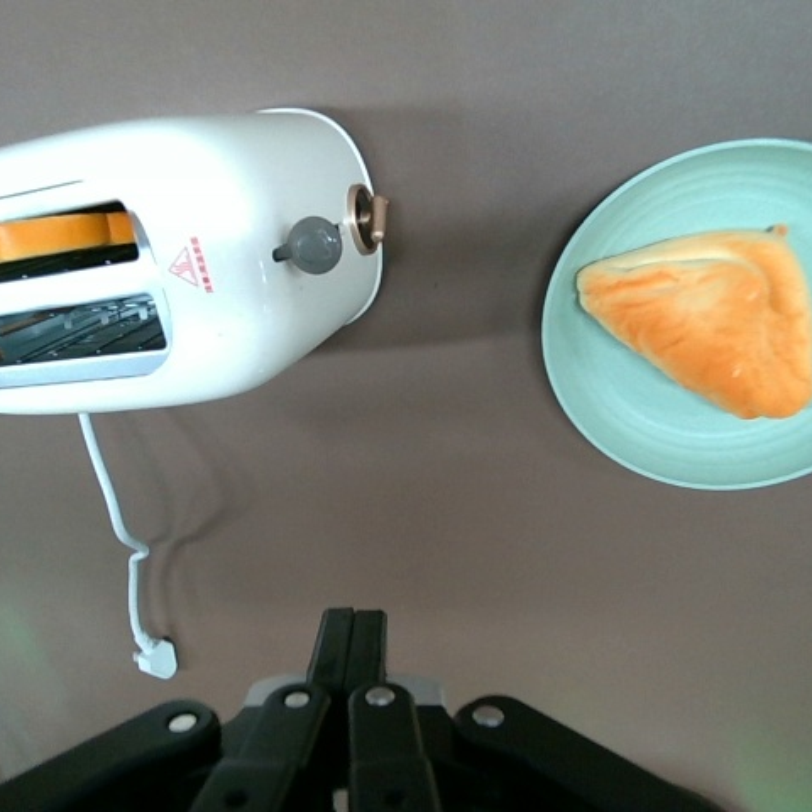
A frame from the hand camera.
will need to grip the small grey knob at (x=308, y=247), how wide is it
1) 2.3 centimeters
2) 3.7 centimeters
1)
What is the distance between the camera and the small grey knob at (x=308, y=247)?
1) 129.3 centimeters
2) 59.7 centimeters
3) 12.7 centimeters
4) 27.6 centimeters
4)
